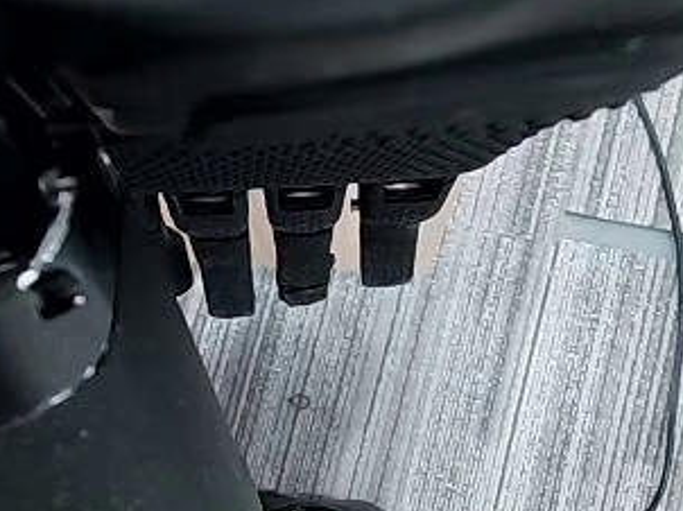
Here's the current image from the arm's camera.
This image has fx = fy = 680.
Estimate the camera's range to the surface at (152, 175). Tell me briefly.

Seen from the camera, the surface at (152, 175) lies at a depth of 0.071 meters.

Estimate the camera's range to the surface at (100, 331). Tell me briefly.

Seen from the camera, the surface at (100, 331) lies at a depth of 0.063 meters.

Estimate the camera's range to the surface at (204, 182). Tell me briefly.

Seen from the camera, the surface at (204, 182) lies at a depth of 0.075 meters.

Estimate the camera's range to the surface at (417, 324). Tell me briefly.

Seen from the camera, the surface at (417, 324) lies at a depth of 0.639 meters.

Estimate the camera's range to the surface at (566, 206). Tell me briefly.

Seen from the camera, the surface at (566, 206) lies at a depth of 0.664 meters.

